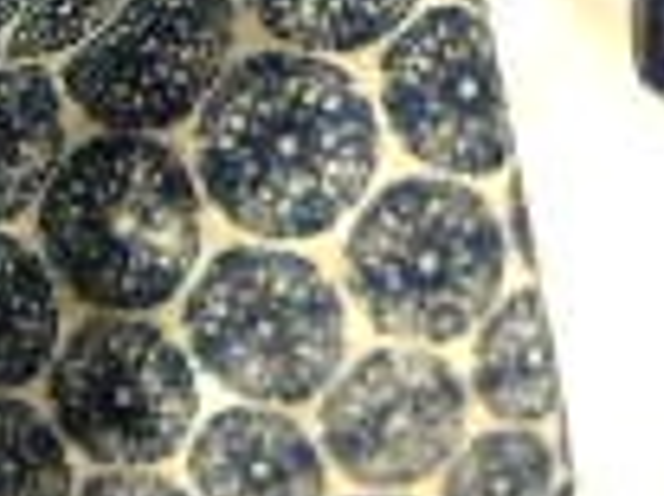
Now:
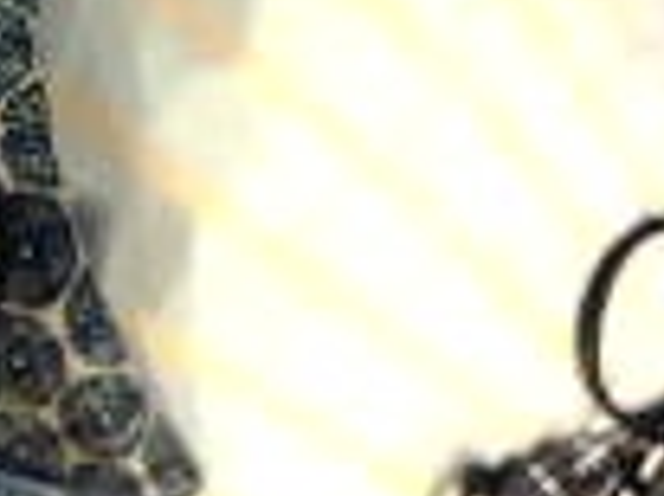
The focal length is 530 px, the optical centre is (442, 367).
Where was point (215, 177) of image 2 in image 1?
[563, 102]
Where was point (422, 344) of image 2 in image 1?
out of view
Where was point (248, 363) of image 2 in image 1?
[615, 311]
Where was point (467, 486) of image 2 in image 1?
out of view
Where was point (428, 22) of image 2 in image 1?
out of view
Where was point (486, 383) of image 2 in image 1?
out of view
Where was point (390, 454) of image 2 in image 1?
out of view
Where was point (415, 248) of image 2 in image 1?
out of view
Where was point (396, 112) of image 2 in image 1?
out of view
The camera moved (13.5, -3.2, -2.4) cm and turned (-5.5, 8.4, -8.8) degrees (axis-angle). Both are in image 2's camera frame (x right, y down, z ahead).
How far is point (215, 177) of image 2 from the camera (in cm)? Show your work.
Same point in image 1: (563, 102)
Lens distortion: too large to triangulate
Estimated depth ≈ 20.6 cm
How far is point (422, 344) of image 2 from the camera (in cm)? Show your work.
Same point in image 1: out of view, so can't triangulate
Estimated depth ≈ 27.4 cm
